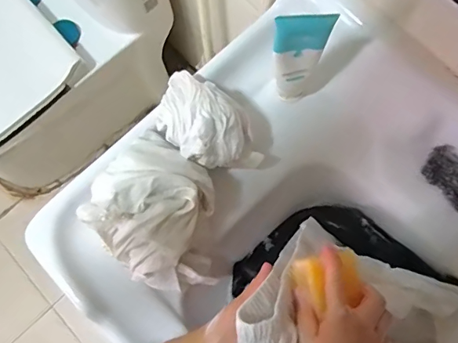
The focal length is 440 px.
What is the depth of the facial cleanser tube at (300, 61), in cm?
48.5
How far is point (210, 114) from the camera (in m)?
0.471
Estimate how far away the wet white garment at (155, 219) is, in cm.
48.0
